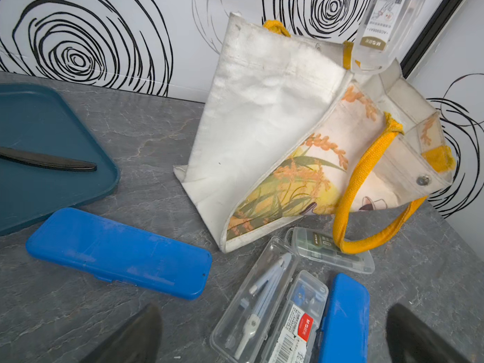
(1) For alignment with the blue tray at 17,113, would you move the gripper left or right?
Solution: left
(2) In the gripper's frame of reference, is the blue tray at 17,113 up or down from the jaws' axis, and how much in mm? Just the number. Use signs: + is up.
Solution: 24
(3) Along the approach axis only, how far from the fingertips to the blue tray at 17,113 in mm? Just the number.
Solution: 240
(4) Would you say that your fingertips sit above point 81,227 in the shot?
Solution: no
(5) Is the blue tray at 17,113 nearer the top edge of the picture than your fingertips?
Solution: yes
